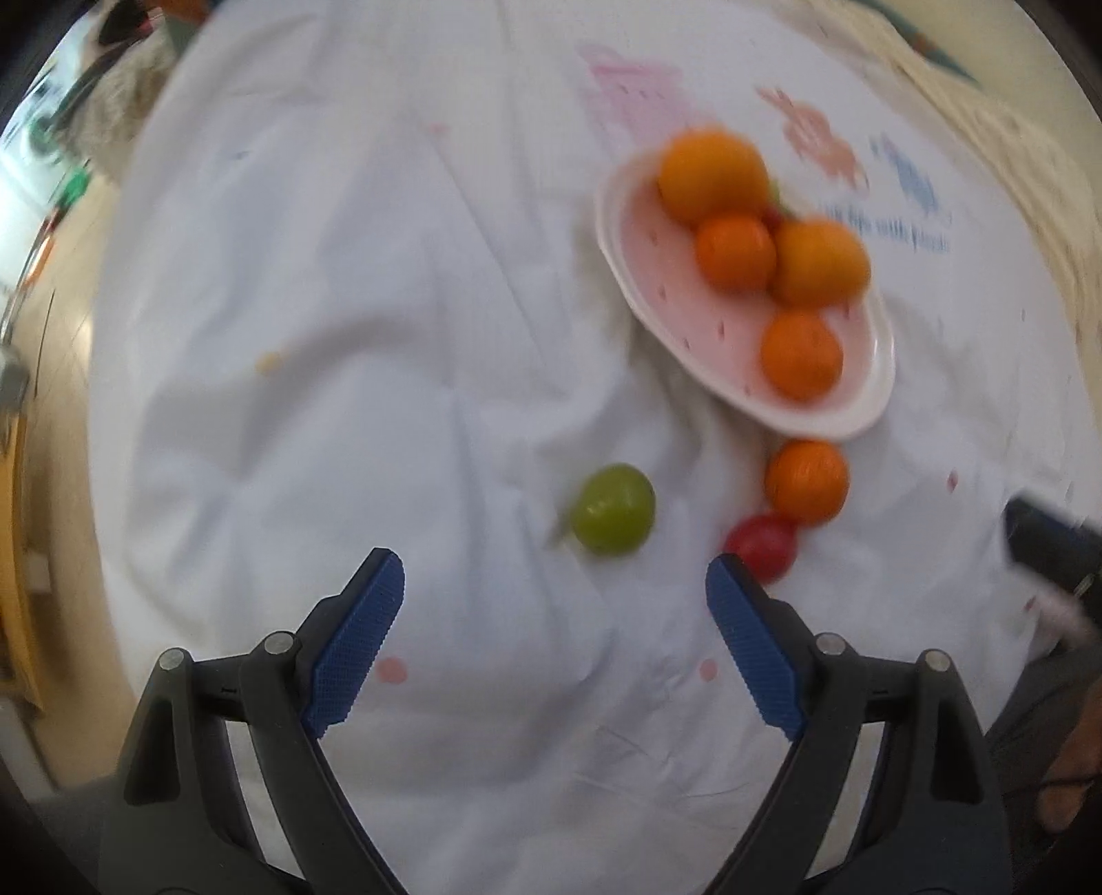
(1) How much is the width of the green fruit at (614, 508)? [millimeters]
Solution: 30 millimeters wide.
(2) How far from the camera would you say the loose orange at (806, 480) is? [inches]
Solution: About 6 inches.
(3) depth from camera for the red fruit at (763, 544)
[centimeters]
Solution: About 16 centimeters from the camera.
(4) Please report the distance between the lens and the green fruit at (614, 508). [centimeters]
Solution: It's roughly 15 centimeters from the lens.
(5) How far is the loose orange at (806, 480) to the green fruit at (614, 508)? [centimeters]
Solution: 9 centimeters or so.
